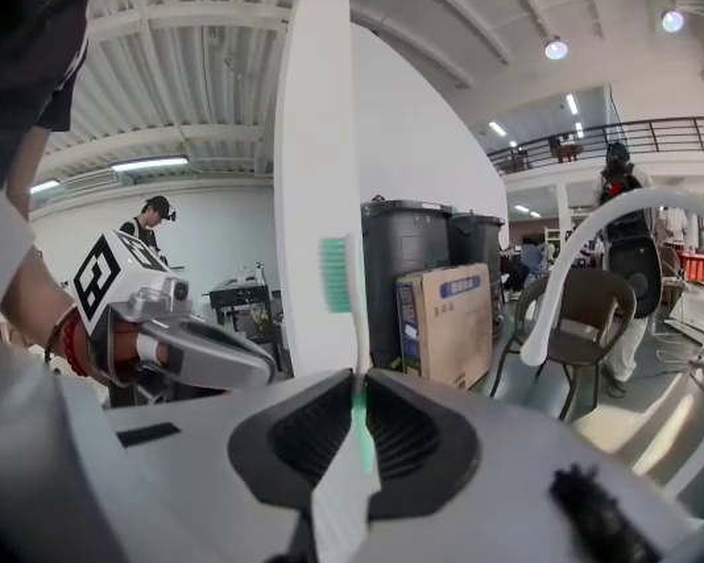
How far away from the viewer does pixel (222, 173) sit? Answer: 10.4 ft
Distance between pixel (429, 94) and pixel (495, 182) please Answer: 6.5 ft
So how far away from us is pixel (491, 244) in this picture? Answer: 4.4 ft
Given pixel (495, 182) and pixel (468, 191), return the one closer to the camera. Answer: pixel (468, 191)
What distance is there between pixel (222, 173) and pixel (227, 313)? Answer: 8.7 ft
